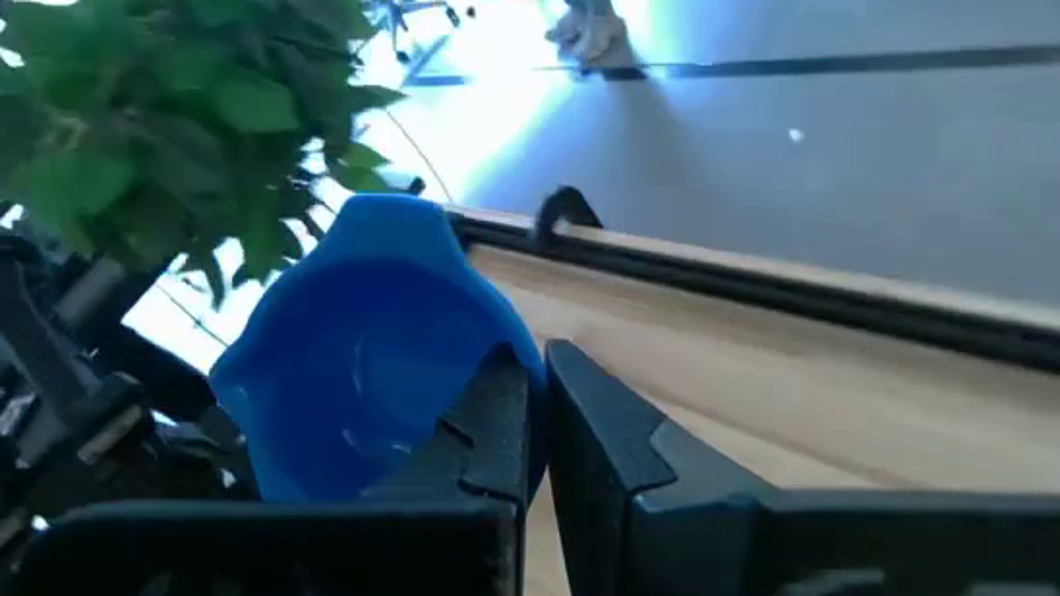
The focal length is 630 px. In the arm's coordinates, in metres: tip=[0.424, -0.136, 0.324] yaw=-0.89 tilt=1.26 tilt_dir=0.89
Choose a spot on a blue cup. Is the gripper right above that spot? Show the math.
Blue cup: pixel (380, 320)
Where the gripper would land: (537, 367)
Gap right in the image ≈ -0.024 m
Gap up in the image ≈ 0.012 m
Image right, in the arm's axes = (cos(yaw), sin(yaw)) = (cos(-0.89), sin(-0.89)) = (0.629, -0.777)
Image up, in the arm's axes = (-sin(yaw), cos(yaw)) = (0.777, 0.629)
Move = gap right * image right + gap up * image up = -0.024 * (0.629, -0.777) + 0.012 * (0.777, 0.629) = (-0.006, 0.026) m
New position = tip + move = (0.424, -0.136) + (-0.006, 0.026) = (0.418, -0.110) m
Distance to move = sqrt((-0.006)^2 + 0.026^2) = 0.027 m
Lined up (within 0.02 m)? 0.027 >= 0.02, so no
